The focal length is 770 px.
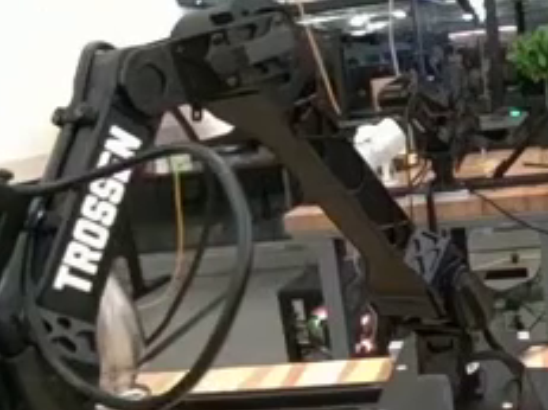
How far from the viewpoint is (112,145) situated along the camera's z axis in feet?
1.430

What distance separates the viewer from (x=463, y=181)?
199.5 cm

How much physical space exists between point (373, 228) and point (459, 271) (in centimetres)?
10.1

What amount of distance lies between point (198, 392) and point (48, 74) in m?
0.395

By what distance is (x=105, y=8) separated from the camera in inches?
21.62

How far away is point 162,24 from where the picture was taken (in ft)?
1.895

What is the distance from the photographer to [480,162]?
213.5 cm

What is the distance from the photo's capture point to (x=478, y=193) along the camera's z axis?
184.1 centimetres

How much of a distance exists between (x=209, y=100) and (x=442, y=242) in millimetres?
236

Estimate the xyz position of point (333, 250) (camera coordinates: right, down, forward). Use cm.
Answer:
(15.4, 11.3, 192.5)

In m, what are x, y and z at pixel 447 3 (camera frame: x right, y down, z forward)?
(0.967, -1.112, 4.246)

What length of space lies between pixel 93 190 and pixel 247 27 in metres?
0.144

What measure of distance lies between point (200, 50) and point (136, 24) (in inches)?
3.90

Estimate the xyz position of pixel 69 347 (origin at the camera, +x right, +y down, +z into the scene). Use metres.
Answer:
(-0.098, 0.071, 0.399)

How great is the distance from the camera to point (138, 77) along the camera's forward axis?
44.8 cm

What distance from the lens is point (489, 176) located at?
6.474 ft

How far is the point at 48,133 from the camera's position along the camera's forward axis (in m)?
0.521

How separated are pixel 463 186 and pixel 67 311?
1.661 m
